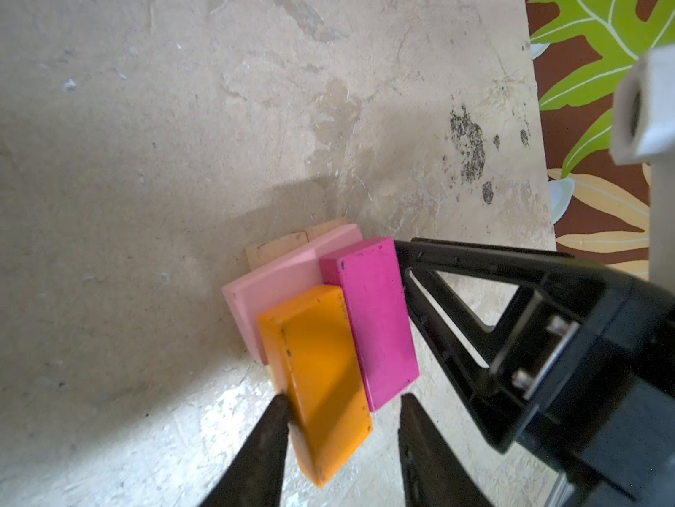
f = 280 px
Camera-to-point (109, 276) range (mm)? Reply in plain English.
The depth of point (109, 276) is 103 millimeters.
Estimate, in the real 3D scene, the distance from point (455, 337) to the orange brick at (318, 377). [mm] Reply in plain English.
The estimated distance from the orange brick at (318, 377) to point (455, 337) is 60 millimeters.
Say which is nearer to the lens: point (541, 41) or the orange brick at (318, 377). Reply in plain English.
Between point (541, 41) and the orange brick at (318, 377), the one more in the foreground is the orange brick at (318, 377).
